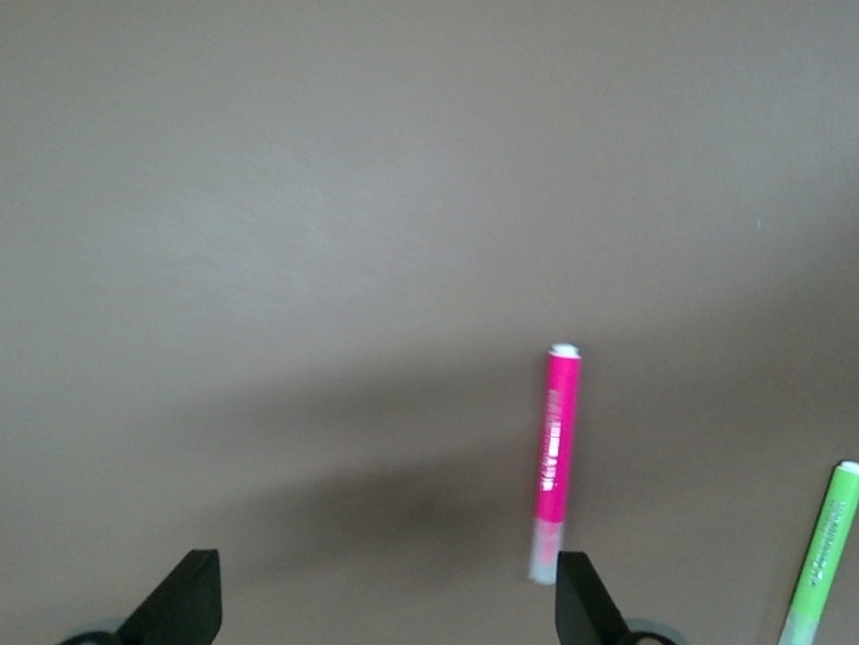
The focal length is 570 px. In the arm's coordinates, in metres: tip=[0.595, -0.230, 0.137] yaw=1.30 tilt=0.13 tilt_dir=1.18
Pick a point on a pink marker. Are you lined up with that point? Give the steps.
Pink marker: at (563, 375)
Spot straight below the gripper: (373, 439)
Error right in the picture ≈ 0.101 m
Error up in the picture ≈ 0.032 m
Picture right, in the arm's axes = (cos(yaw), sin(yaw)) = (cos(1.30), sin(1.30)) = (0.267, 0.964)
Picture up, in the arm's axes = (-sin(yaw), cos(yaw)) = (-0.964, 0.267)
Move = error right × picture right + error up × picture up = 0.101 × (0.267, 0.964) + 0.032 × (-0.964, 0.267) = (-0.004, 0.106) m
Target = tip + move = (0.595, -0.230) + (-0.004, 0.106) = (0.591, -0.124) m
Distance to move = √((-0.004)² + 0.106²) = 0.106 m
Lined up (within 0.02 m)? 0.106 ≥ 0.02, so no
